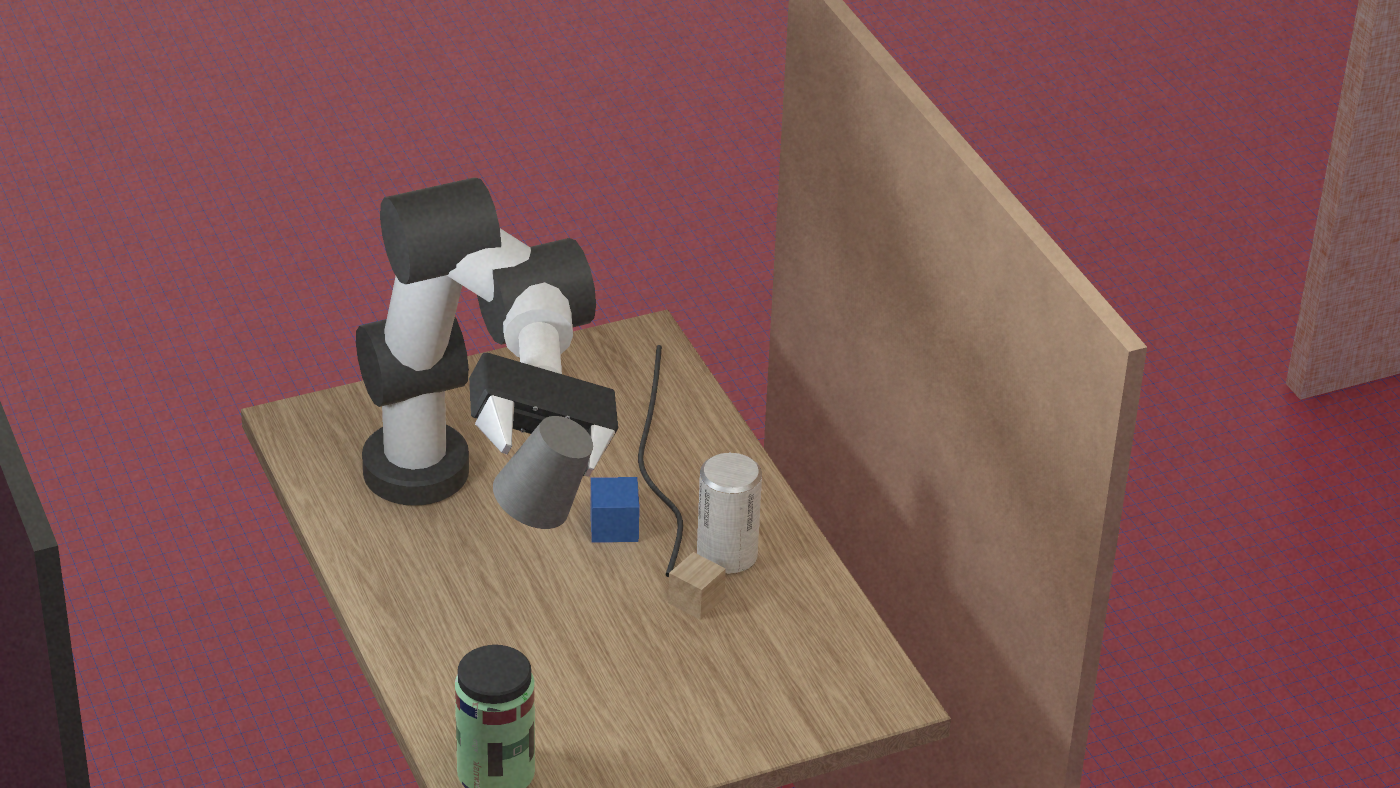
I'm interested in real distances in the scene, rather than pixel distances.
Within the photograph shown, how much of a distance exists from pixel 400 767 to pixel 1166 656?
3.555ft

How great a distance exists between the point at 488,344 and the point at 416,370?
154.0cm

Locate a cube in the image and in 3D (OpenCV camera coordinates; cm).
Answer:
[696,585], at (-0.4, 20.1, 320.8)

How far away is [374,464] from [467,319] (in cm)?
150.0

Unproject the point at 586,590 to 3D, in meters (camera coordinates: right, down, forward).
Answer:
(-0.121, 0.210, 3.261)

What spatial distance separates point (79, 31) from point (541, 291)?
2.66 meters

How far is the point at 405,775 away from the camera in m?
4.06

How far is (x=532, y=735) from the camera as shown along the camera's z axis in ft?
9.82

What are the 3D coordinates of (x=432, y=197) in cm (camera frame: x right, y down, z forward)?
(-26.7, -19.6, 304.9)

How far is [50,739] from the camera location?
2.71 metres

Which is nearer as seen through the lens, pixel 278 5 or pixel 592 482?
pixel 592 482

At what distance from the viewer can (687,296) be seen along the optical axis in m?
4.91

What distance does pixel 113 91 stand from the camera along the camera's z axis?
5332mm

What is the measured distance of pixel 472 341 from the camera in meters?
4.80

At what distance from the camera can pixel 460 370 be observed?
3.28m

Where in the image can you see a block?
(614, 509)

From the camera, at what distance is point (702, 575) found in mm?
3221

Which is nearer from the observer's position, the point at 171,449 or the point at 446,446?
the point at 446,446

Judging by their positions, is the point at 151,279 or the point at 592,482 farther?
the point at 151,279
